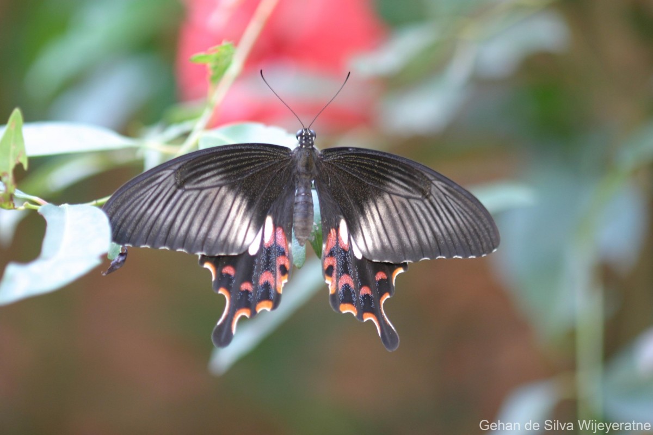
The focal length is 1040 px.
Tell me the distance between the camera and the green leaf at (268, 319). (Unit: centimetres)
25.3
